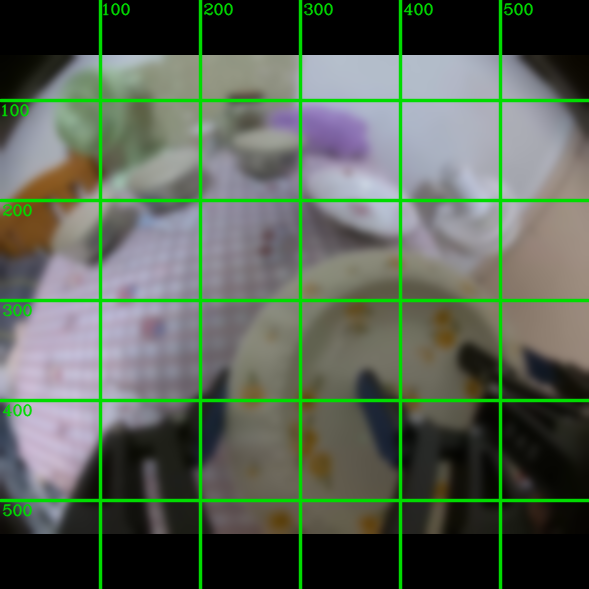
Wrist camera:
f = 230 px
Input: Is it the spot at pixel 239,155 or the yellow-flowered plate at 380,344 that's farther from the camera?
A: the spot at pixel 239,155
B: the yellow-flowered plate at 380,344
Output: A
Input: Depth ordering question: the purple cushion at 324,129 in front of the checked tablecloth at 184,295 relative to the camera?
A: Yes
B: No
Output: B
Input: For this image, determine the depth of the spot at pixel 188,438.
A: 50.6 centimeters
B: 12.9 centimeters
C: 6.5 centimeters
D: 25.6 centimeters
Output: C
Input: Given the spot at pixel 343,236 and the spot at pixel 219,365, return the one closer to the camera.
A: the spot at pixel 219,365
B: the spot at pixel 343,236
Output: A
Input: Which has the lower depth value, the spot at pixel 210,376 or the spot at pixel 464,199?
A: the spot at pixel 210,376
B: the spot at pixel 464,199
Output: A
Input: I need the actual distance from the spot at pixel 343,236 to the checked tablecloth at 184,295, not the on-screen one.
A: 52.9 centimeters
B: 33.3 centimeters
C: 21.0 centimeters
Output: C
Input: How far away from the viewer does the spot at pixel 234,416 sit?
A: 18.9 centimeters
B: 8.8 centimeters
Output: B
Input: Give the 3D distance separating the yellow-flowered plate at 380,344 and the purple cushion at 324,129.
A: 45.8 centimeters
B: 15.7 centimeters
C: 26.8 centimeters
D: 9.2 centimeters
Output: A
